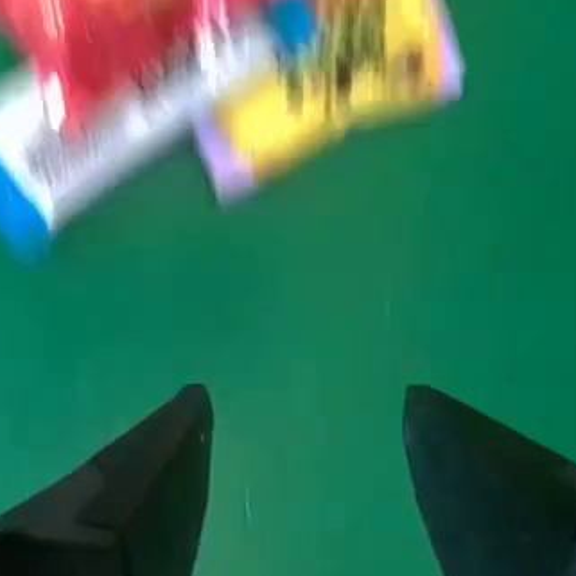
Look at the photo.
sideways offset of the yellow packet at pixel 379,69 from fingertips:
2 cm to the right.
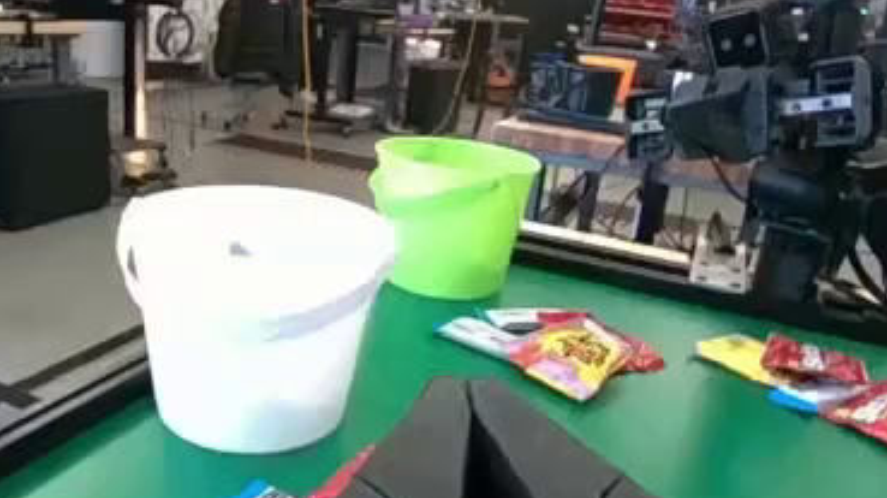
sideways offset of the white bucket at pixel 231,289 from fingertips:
9 cm to the left.
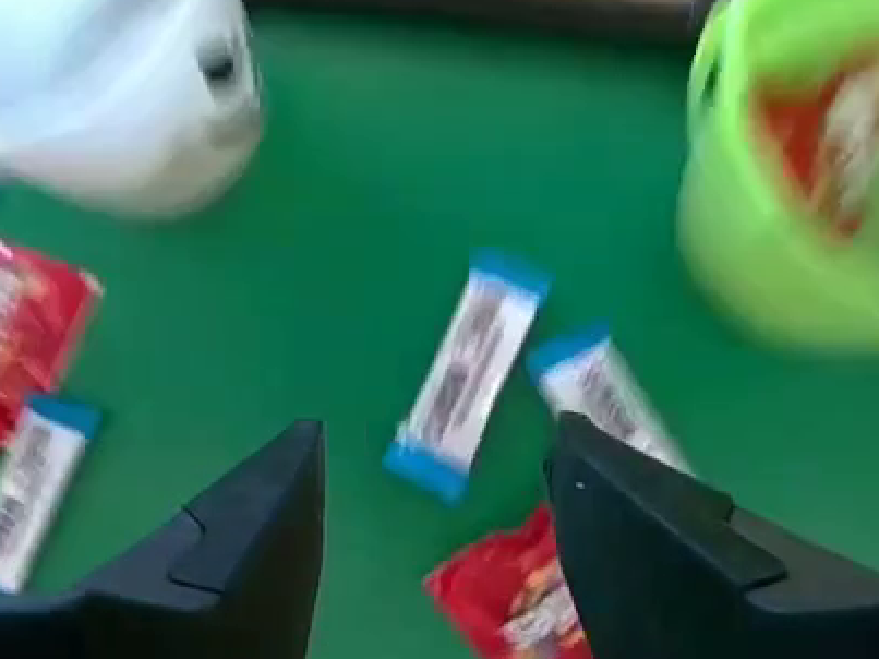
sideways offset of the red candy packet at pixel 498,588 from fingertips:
4 cm to the right.
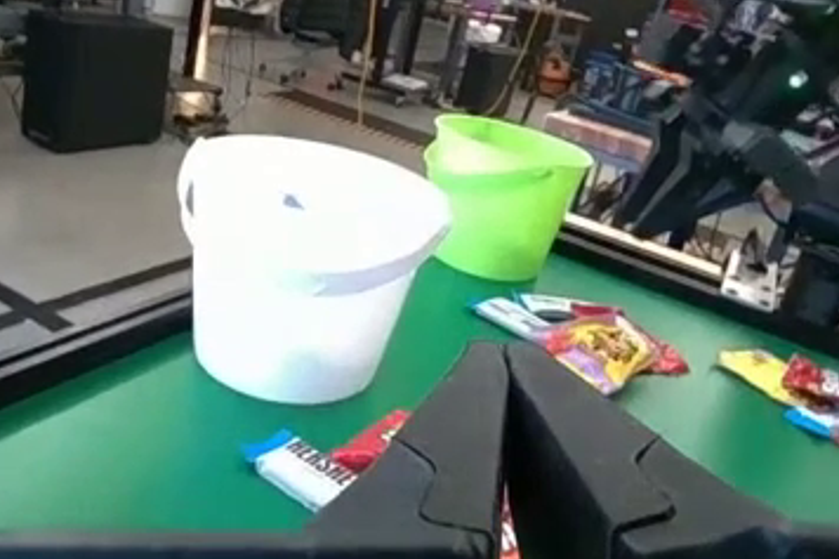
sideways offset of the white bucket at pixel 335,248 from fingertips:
6 cm to the left.
